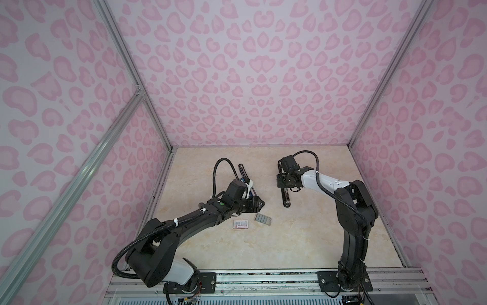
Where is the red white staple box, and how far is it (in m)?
(237, 224), 0.888 m
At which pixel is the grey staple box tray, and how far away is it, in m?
(263, 218), 0.918 m
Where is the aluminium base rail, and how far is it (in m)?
(222, 287), 0.744 m
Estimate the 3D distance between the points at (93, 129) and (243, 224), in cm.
70.2
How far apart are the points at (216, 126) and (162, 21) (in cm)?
54.2
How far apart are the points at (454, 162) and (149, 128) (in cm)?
132.9
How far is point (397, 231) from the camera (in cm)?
90.9
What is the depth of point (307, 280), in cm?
76.3
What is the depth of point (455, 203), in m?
0.66
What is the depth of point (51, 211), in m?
0.53
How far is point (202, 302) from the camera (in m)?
0.71
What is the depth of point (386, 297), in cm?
72.6
